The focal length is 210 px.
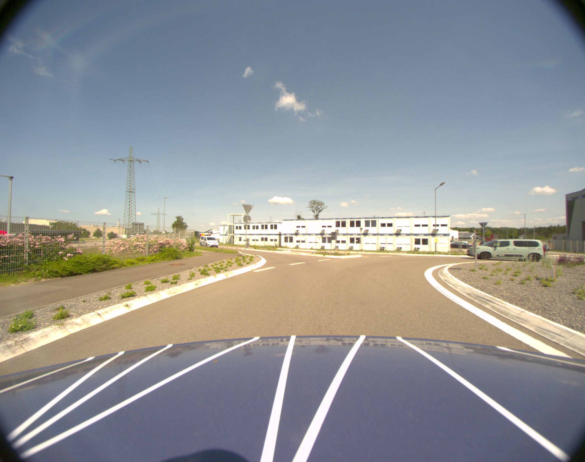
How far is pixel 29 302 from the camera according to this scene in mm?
4824

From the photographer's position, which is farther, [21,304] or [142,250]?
[142,250]

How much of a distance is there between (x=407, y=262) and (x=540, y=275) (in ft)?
22.9

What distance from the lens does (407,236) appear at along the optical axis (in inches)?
1268

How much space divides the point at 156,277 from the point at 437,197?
29.5m

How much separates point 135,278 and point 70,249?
114 inches

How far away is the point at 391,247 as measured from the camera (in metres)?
33.0

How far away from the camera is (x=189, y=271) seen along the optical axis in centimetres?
950

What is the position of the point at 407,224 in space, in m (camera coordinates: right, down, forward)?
(17.82, -1.36, 32.27)

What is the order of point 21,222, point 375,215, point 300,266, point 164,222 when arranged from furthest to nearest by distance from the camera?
point 375,215
point 164,222
point 300,266
point 21,222

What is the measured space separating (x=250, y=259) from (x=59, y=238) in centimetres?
825

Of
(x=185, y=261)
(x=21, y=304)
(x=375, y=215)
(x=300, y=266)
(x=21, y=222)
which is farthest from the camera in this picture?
(x=375, y=215)

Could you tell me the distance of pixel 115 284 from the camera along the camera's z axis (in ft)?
22.1

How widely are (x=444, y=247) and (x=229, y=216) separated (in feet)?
160

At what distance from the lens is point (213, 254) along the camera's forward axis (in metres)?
19.7

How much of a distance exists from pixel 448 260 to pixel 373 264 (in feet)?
25.9

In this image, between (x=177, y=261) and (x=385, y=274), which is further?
(x=177, y=261)

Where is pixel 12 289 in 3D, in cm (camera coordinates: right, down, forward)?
(-773, 156, 565)

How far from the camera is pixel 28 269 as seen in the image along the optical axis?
22.0 feet

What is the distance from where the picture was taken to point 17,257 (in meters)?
6.42

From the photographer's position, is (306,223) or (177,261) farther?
(306,223)

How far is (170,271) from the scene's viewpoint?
9.13 meters

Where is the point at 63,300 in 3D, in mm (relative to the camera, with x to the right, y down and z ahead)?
(-5694, 1649, 5074)
